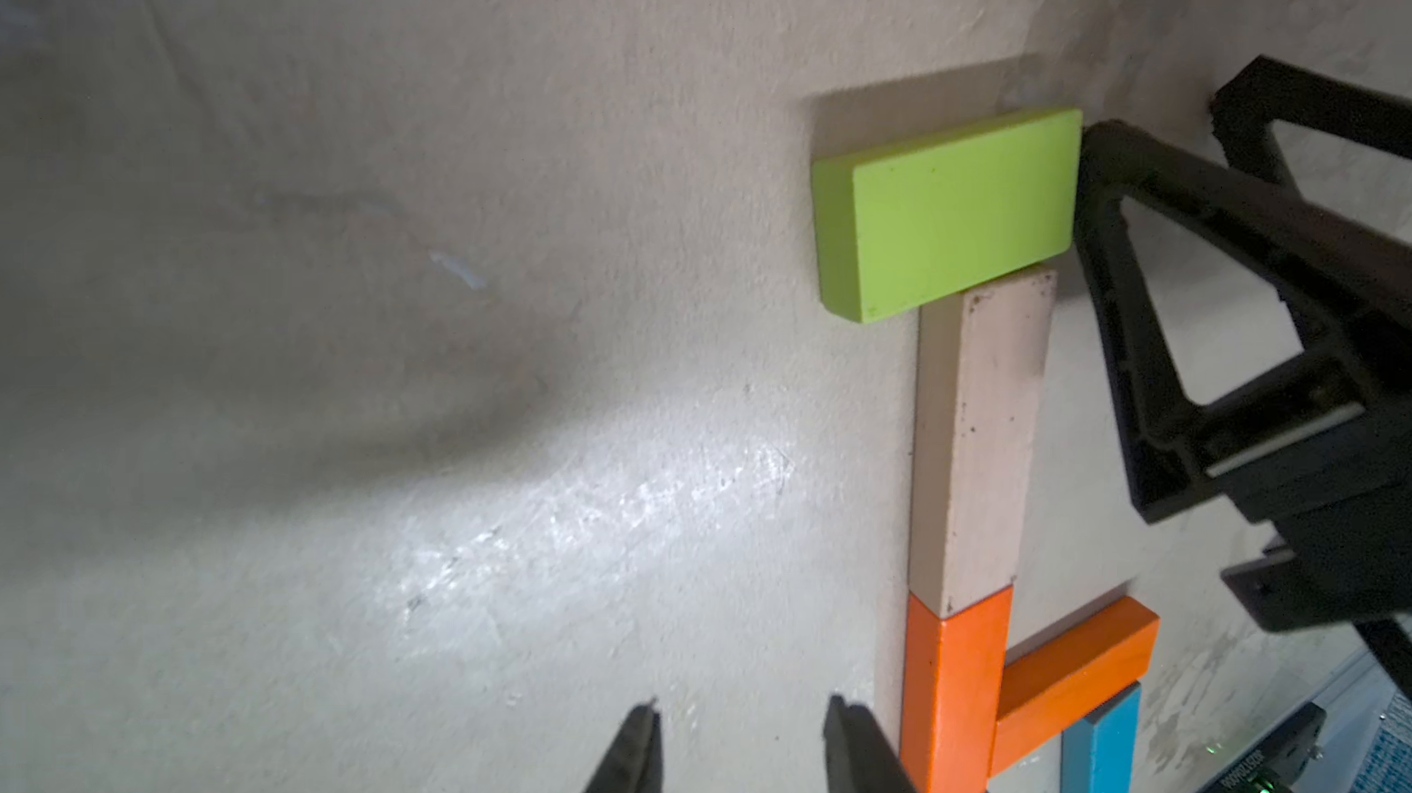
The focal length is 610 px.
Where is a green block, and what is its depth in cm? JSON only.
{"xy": [938, 212], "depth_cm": 11.9}
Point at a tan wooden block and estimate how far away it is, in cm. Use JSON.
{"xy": [980, 329], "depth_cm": 13.5}
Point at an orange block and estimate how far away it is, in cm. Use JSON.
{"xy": [1089, 662], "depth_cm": 22.6}
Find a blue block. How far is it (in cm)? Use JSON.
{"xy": [1102, 738], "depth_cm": 25.1}
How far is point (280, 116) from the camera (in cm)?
7.9
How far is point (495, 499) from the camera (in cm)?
10.9
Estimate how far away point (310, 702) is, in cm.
10.6
